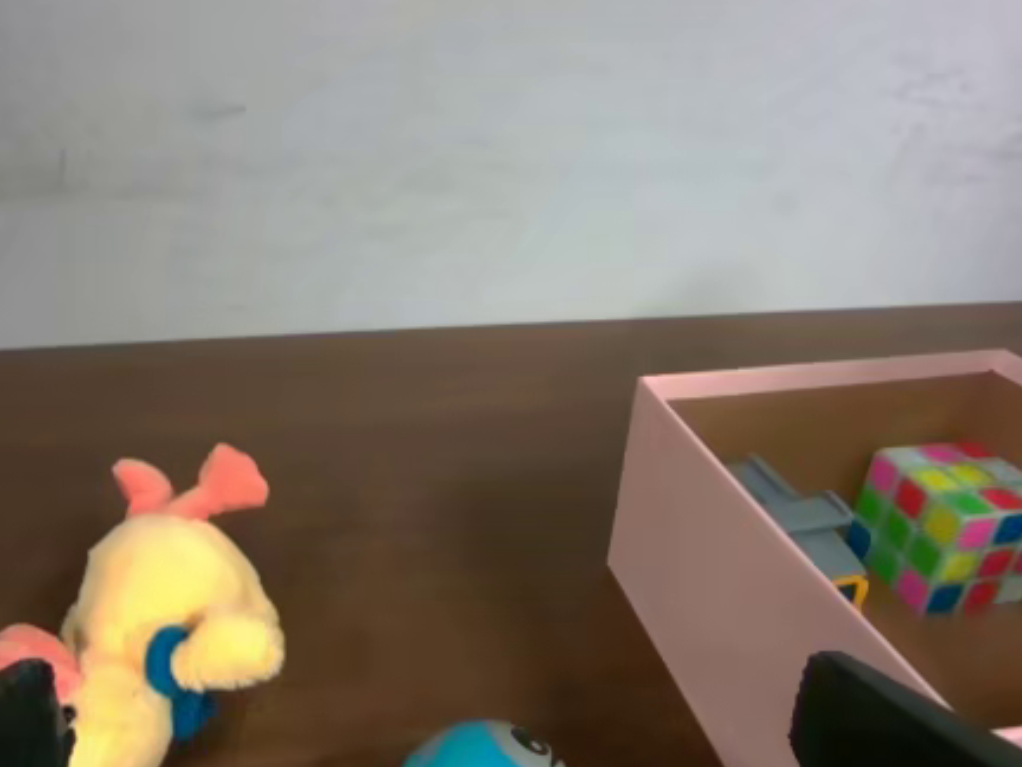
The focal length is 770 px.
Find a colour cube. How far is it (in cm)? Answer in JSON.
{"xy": [959, 526], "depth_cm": 32.8}
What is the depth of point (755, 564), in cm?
25.5
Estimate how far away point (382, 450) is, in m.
0.468
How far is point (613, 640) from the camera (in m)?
0.338
